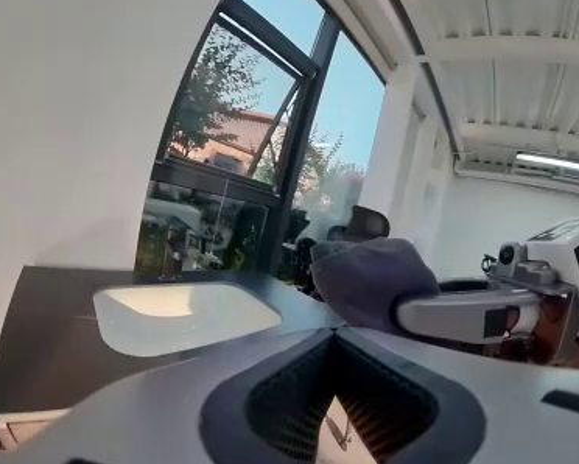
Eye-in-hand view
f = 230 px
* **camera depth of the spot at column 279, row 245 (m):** 1.48
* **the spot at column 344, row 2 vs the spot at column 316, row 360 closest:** spot at column 316, row 360
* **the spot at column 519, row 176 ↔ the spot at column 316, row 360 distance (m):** 5.08
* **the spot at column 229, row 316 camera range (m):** 0.65
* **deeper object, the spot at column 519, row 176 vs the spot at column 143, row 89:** spot at column 519, row 176
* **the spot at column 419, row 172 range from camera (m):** 2.68
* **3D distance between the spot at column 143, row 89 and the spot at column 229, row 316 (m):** 0.71
